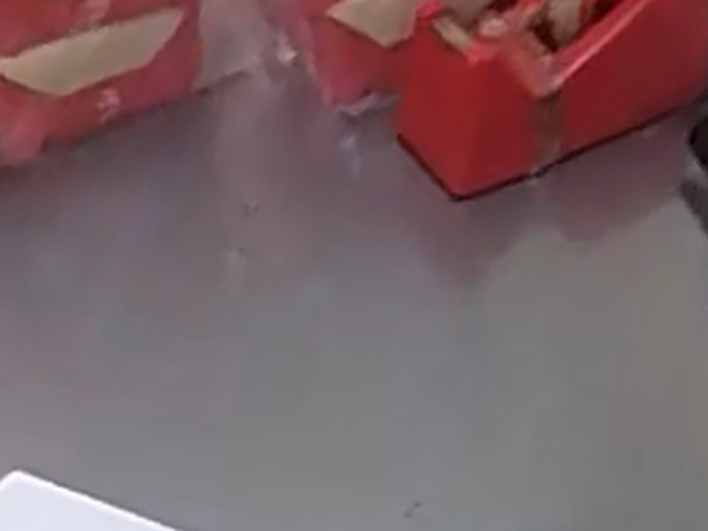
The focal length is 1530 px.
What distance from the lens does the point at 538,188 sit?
768 millimetres

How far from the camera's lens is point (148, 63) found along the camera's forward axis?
2.413ft

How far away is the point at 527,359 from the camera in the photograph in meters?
0.802

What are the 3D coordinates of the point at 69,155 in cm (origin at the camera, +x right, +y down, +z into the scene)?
(-13.9, -5.4, 75.6)

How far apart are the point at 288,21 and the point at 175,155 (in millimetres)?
87

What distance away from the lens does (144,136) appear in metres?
0.777

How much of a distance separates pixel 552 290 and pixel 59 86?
26.9cm

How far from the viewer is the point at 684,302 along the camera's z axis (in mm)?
789

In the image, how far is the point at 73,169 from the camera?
75.5 centimetres

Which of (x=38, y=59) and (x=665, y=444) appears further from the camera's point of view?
(x=665, y=444)

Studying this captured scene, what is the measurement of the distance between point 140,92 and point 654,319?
28.8 centimetres

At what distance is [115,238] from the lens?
2.485 feet

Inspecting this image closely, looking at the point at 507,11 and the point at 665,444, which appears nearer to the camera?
the point at 507,11

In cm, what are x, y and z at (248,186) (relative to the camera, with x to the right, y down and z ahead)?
(-5.2, -3.9, 75.9)

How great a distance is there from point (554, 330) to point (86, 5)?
29.0 centimetres

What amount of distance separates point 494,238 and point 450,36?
12.8 centimetres

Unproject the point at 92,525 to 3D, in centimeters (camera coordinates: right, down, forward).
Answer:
(-9.9, 9.9, 58.8)

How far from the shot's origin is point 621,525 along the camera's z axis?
804mm

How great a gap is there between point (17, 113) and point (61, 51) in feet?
0.123

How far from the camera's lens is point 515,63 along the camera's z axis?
2.267 ft
